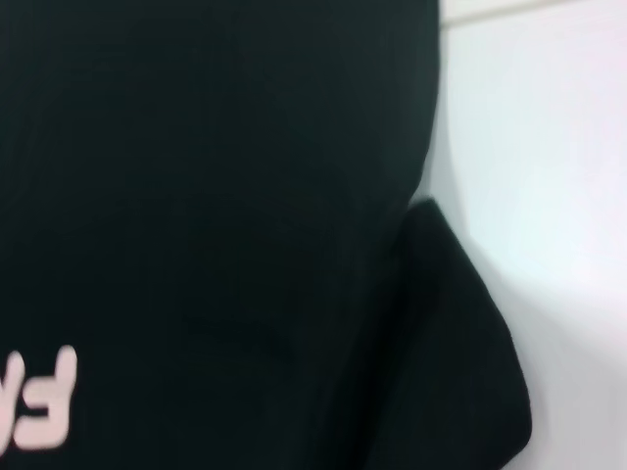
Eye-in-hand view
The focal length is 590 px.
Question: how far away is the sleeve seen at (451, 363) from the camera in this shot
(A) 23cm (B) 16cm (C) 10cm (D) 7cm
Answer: A

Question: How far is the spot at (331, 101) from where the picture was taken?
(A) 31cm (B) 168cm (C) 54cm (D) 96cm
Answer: A

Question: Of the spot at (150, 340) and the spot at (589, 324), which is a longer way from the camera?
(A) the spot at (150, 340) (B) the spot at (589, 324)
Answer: A

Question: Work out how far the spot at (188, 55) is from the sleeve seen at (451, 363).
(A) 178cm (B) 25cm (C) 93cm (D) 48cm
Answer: B

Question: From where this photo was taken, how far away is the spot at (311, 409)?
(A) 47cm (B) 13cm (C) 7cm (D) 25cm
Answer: D

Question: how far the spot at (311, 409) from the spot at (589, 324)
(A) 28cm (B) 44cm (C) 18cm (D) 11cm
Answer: D

